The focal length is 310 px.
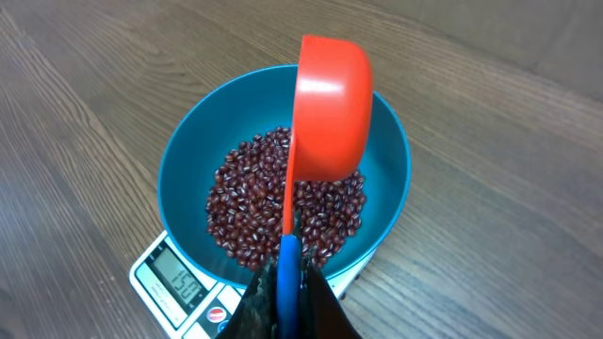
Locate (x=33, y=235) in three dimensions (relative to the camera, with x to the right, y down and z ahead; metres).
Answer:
(-0.277, 0.071, 0.317)

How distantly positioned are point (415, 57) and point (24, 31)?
0.620 meters

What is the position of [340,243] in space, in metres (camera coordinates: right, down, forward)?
(0.031, 0.056, 0.227)

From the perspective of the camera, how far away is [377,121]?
22.4cm

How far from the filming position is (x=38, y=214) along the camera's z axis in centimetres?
32.9

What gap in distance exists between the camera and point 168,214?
19.7 cm

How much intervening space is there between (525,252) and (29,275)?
17.83 inches

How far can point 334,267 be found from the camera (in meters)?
0.212

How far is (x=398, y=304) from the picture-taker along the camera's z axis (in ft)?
0.799

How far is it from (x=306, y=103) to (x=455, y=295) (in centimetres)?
21.6

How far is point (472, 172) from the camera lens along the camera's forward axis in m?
0.289

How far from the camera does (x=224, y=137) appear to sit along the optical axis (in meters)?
0.266

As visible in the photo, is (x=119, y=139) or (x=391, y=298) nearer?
(x=391, y=298)

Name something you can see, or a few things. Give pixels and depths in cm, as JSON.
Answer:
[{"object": "orange-red scoop", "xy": [330, 113], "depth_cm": 11.7}]

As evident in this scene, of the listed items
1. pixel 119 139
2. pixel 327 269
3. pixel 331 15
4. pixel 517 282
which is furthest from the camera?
pixel 331 15

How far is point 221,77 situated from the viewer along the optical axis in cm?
39.4

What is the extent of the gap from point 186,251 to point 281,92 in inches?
5.76

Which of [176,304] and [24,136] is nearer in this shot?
[176,304]
